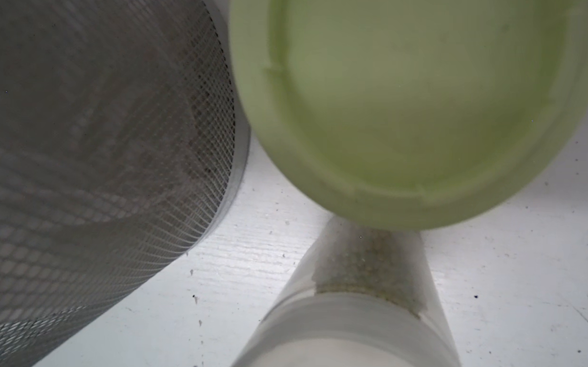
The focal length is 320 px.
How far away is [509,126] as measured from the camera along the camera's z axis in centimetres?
6.9

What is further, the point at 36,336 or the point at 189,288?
the point at 189,288

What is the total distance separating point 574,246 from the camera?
0.153 m

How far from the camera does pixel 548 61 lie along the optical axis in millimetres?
63

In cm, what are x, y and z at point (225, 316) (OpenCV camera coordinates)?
(-4.5, 8.4, 22.1)

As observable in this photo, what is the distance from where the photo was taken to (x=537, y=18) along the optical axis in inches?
2.53

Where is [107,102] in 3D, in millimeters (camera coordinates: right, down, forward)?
(-55, -22, 110)

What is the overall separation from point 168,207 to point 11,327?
5.6 centimetres

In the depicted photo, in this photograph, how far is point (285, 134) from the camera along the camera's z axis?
77 mm

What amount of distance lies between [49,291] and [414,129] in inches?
4.62

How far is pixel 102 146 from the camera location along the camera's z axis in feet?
0.359

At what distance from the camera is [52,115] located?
96 millimetres

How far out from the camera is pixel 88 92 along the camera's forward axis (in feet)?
0.342

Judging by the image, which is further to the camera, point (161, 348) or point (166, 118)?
point (161, 348)

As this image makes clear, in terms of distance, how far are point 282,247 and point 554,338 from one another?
0.171m

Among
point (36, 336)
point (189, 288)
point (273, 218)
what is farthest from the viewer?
point (189, 288)

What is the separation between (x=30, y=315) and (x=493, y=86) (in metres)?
0.143

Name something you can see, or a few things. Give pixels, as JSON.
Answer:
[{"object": "small clear cylindrical jar", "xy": [360, 320]}]
